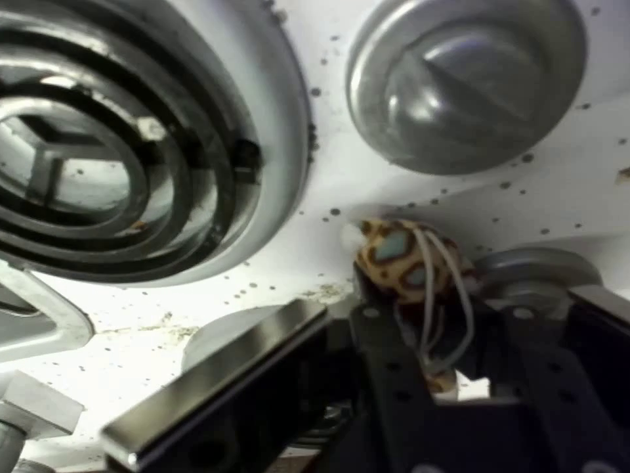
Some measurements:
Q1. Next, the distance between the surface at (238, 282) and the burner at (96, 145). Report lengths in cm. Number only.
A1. 7.1

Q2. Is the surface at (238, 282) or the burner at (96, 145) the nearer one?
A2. burner at (96, 145)

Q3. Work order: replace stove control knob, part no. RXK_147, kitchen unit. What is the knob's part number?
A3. RXK_147

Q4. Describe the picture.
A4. A robot gripper holds a small brown-and-tan patterned object with white strings over a speckled white stovetop with a coil at the upper left.

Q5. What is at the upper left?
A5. A stove burner coil

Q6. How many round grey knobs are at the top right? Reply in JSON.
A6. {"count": 1}

